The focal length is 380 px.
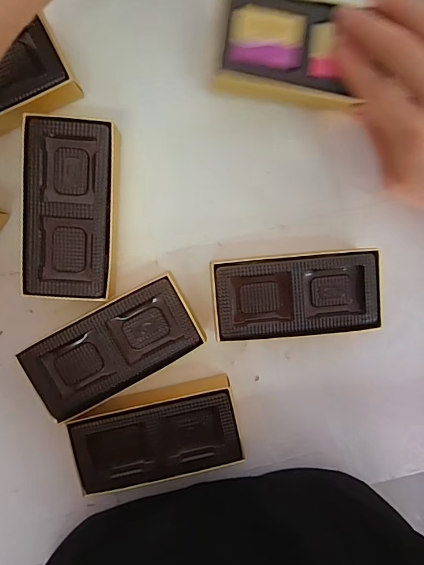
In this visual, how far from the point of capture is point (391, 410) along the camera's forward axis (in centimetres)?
30.9

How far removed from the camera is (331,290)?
26.7 centimetres

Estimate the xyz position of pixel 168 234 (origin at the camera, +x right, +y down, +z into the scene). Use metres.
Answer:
(-0.032, -0.035, 0.283)

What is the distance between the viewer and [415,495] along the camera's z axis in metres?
1.129

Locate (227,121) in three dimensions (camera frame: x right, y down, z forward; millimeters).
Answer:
(11, -116, 275)

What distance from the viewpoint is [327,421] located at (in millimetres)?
304

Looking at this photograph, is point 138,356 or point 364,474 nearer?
point 138,356

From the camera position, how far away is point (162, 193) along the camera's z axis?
0.282 m

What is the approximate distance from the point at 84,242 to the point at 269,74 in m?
0.162

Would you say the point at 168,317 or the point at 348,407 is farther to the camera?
the point at 348,407

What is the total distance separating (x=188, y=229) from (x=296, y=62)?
0.425ft

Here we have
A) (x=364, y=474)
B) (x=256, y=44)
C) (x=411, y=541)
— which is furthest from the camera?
(x=364, y=474)

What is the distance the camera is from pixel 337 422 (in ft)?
1.000

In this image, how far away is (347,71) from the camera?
239mm

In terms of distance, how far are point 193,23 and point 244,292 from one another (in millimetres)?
183

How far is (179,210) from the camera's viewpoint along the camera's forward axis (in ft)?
0.929

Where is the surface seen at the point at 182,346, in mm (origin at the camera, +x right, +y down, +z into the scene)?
(-20, 43, 260)

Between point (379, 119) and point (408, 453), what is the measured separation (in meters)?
0.259

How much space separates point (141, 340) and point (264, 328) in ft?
0.279

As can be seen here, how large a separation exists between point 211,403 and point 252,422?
5.1 cm

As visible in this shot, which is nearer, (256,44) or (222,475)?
(256,44)

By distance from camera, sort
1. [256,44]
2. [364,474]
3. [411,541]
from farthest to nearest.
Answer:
[364,474] → [411,541] → [256,44]

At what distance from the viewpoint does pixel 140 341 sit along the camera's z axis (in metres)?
0.262
